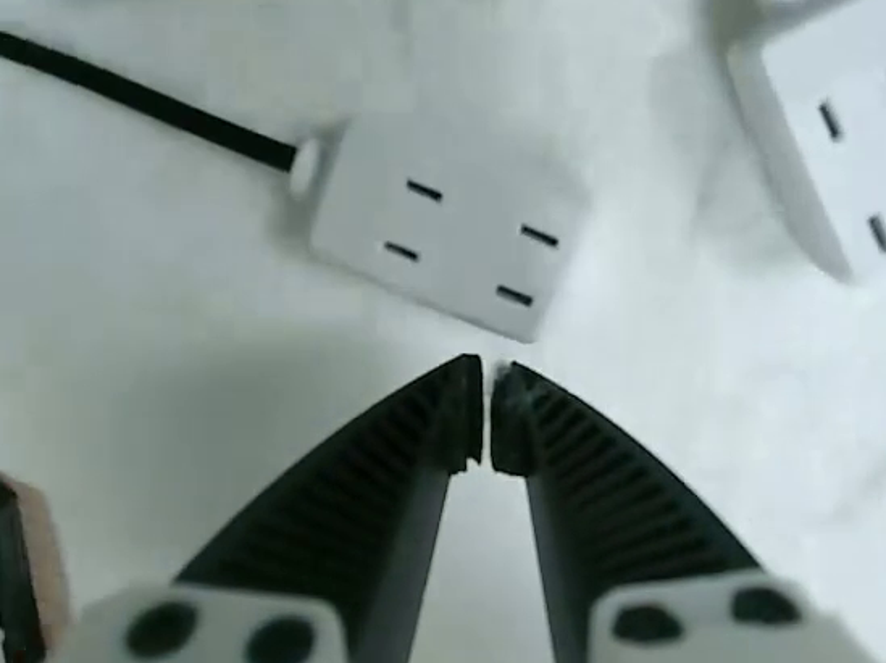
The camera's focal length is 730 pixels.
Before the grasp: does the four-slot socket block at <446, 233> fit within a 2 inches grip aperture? yes
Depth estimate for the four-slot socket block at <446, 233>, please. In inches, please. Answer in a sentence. The four-slot socket block at <446, 233> sits 6.2 inches from the camera.
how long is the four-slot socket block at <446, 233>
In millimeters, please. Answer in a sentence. At its longest, the four-slot socket block at <446, 233> measures roughly 56 millimeters.
